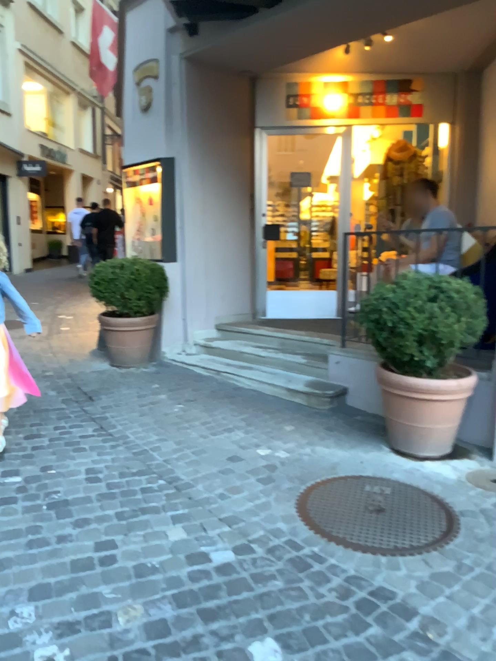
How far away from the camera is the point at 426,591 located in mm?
1938

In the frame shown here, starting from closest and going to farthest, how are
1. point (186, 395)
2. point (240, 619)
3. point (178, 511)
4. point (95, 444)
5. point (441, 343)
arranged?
point (240, 619), point (178, 511), point (441, 343), point (95, 444), point (186, 395)

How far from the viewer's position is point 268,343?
4.78 m

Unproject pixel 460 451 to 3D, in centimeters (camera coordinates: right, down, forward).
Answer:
(125, 76, 320)

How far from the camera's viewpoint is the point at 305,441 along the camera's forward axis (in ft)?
10.9

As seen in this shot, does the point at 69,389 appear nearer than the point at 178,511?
No

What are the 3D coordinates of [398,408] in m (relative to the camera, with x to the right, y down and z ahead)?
(0.85, 0.48, 3.07)

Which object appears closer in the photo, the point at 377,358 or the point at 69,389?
the point at 377,358

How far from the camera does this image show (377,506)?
2543 millimetres

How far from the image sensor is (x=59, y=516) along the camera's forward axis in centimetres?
237

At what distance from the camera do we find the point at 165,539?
87.1 inches

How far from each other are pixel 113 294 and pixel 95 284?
19 centimetres

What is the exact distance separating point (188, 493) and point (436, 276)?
1.78 meters

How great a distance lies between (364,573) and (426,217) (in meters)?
3.43

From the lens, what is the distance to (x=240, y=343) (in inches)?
195

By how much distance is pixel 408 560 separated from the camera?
2.12 metres

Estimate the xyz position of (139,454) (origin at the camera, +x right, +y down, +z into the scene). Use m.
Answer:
(-0.60, 0.74, 3.06)

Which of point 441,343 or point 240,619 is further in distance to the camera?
point 441,343

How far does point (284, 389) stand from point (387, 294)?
1530 millimetres

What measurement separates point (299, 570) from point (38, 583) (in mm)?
937

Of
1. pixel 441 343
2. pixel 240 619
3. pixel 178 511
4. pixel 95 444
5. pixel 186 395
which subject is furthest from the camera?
pixel 186 395

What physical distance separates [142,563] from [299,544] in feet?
2.07

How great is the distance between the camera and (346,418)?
147 inches
